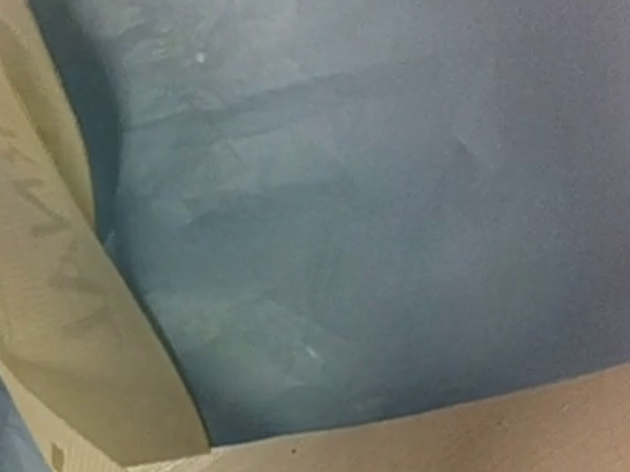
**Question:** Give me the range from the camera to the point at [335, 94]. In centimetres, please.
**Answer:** 12.5 cm

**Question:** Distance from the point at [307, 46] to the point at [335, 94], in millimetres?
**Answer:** 11 mm

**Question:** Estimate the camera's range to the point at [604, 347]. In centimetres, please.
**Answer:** 13.1 cm

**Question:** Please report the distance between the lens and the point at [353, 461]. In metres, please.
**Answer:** 0.133 m

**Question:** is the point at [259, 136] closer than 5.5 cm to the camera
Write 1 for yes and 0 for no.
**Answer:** 0

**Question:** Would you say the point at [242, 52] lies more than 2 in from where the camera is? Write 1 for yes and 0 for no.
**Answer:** 1

